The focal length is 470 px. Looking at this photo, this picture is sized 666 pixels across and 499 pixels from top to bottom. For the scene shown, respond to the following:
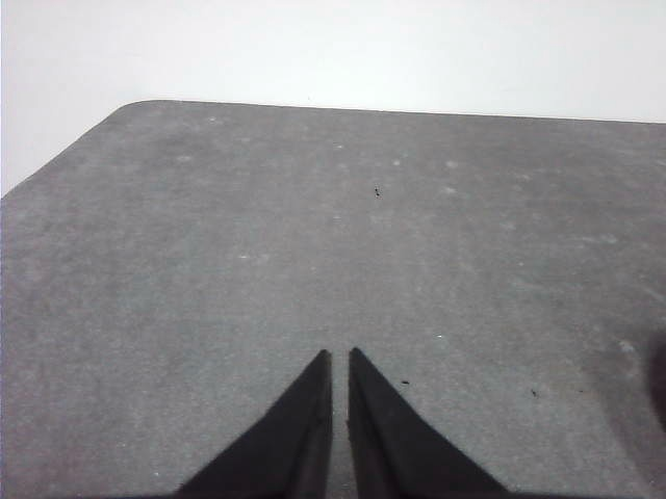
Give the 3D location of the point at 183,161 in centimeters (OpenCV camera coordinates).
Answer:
(-17.2, -9.7, 51.8)

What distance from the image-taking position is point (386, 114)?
0.697 metres

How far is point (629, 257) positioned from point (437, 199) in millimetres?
173

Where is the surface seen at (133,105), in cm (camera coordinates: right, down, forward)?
(-29.6, -20.7, 67.9)

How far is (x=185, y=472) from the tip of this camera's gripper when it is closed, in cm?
14.2

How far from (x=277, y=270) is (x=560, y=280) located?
0.217 m

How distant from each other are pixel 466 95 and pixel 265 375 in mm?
567

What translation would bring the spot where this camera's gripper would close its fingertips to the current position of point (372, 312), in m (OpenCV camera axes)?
(0.020, 0.013, 0.199)

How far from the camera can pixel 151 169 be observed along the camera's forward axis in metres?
0.495

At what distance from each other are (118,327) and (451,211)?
0.989 ft

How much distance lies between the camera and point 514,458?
0.234 meters

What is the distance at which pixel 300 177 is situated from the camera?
501 mm

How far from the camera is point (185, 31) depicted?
640mm

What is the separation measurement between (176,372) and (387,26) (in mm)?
550

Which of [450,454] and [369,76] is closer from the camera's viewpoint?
[450,454]

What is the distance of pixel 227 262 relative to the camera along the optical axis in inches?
14.28

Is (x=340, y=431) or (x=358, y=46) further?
(x=358, y=46)

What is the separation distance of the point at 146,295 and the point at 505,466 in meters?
0.245

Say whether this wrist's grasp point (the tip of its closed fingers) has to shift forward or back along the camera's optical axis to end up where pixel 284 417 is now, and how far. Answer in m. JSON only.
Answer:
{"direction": "back", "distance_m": 0.035}

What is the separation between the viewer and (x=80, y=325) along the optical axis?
0.298 metres

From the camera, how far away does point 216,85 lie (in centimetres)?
67.9

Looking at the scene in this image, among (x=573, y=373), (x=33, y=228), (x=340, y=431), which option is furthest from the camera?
(x=33, y=228)

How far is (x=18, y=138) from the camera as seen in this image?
0.711 meters

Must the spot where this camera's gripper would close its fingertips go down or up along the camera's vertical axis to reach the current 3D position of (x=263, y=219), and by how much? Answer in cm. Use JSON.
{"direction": "up", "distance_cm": 5.6}

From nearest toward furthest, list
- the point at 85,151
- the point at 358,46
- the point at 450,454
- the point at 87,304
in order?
the point at 450,454, the point at 87,304, the point at 85,151, the point at 358,46

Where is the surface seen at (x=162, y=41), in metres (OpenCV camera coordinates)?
(-0.242, -0.285, 0.646)

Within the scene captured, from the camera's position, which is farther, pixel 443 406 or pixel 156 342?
pixel 156 342
